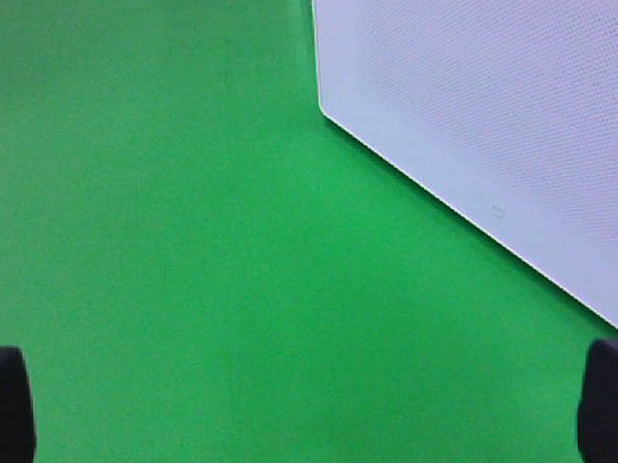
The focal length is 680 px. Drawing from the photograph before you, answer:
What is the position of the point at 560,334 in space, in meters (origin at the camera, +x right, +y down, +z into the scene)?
(0.152, 0.062, 0.417)

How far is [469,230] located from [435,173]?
4.6 centimetres

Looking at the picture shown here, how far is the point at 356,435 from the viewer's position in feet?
1.265

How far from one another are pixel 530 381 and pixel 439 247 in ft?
0.361

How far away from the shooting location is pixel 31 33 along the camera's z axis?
693 millimetres

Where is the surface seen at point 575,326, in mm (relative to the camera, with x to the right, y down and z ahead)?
(162, 58, 419)

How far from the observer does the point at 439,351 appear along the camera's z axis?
1.365ft

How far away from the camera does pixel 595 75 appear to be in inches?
12.85

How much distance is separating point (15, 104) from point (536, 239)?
18.21 inches

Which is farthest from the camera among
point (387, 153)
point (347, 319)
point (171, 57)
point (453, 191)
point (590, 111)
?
point (171, 57)

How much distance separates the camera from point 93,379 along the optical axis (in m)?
0.424

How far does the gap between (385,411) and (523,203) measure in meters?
0.150

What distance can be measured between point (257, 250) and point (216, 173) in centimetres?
8.8

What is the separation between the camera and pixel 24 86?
634 millimetres

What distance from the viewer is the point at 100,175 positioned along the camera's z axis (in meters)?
0.546

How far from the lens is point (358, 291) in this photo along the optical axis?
0.451 meters

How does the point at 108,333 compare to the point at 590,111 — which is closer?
the point at 590,111

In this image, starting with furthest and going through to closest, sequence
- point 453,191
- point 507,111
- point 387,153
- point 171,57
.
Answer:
point 171,57
point 387,153
point 453,191
point 507,111

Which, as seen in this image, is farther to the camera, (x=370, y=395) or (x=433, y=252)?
(x=433, y=252)

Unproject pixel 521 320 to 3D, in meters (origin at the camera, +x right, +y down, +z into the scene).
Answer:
(0.131, 0.055, 0.426)

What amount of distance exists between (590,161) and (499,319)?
0.118m

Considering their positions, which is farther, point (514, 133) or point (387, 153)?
point (387, 153)

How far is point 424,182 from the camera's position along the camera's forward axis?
494 millimetres
